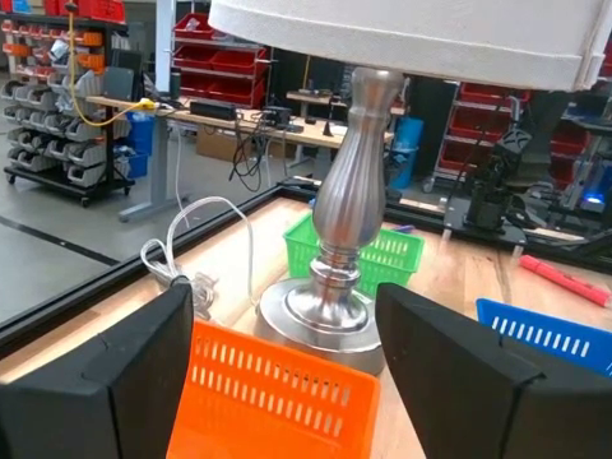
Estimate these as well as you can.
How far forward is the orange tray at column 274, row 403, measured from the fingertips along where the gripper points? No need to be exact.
Roughly 14 cm.
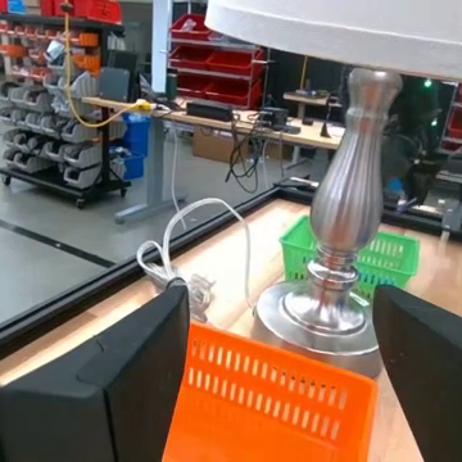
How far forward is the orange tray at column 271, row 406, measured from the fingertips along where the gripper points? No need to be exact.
Roughly 14 cm.
